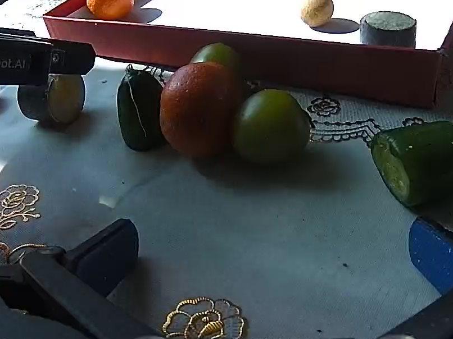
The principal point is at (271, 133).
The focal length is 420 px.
Relative to the camera, where is the small tan ball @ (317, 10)? Axes are x right, y down, z forward; units are inches.
Answer:
(1.2, -3.1, 11.4)
